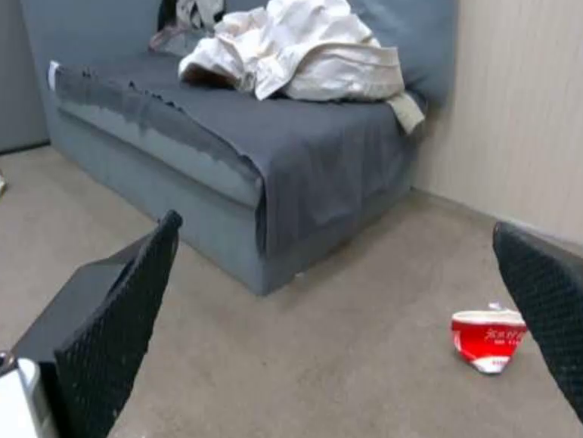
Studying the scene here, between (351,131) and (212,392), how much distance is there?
53.4 cm

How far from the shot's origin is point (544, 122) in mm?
1031

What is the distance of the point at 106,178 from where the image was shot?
4.419 feet

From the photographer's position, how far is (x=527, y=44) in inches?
40.23

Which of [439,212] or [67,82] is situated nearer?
[439,212]

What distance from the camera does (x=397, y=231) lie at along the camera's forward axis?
1.108 m

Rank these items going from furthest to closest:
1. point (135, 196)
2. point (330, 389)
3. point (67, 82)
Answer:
1. point (67, 82)
2. point (135, 196)
3. point (330, 389)

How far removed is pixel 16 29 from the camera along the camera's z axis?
158.2 cm

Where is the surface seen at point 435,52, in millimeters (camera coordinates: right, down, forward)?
(426, -367, 1090)

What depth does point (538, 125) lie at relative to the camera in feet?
3.415

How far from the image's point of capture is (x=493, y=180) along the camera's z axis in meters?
1.154

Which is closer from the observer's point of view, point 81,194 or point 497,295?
point 497,295

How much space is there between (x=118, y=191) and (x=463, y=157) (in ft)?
3.834

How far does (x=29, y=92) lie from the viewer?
1.663 metres

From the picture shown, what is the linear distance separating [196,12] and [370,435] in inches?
59.16

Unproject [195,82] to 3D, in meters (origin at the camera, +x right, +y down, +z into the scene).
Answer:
(-0.278, -0.297, 1.113)

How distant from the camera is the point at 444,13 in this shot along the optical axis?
3.528 ft

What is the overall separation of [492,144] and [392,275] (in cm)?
51.3

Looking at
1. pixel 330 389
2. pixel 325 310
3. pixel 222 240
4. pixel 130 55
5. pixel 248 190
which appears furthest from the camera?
pixel 130 55

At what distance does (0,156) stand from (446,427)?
1.876 metres

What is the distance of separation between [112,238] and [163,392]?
0.560m

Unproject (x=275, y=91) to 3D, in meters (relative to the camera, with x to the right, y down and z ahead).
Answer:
(-0.040, -0.251, 1.000)

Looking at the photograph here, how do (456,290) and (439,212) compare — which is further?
(439,212)
